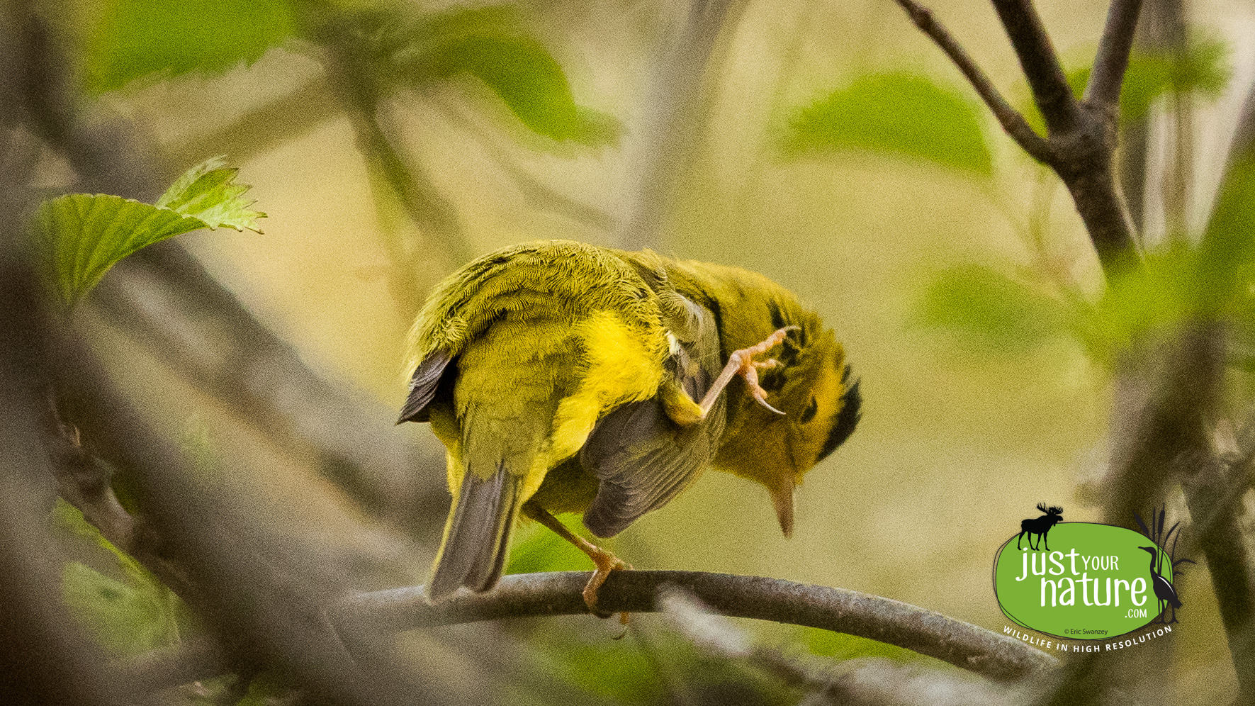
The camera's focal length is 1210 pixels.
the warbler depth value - 182 mm
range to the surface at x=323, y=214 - 222 mm
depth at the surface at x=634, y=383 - 186 mm
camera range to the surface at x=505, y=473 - 166 mm
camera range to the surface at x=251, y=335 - 201 mm
